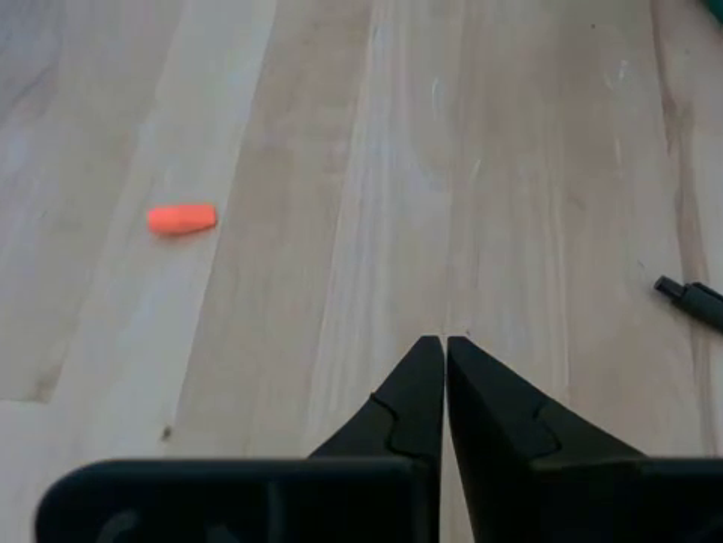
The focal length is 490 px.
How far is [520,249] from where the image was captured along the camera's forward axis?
0.19 m

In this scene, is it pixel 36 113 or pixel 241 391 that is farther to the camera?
pixel 36 113

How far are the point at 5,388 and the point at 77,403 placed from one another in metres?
0.03

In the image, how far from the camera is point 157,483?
3.6cm

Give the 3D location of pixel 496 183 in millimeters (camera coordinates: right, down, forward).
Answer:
(57, -37, 203)

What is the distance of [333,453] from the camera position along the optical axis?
6.0cm

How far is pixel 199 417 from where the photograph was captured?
17.7 centimetres

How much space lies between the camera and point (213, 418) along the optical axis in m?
0.18

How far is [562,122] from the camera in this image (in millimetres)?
212

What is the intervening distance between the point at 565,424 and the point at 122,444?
162mm

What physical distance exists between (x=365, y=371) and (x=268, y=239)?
0.219 ft

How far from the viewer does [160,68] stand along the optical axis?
0.24m

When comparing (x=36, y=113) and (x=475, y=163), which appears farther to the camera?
(x=36, y=113)

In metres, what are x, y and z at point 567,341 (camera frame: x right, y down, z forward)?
(0.077, 0.026, 0.176)

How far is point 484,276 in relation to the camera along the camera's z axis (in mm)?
188

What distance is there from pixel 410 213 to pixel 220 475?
0.17m

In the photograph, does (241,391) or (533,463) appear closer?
(533,463)
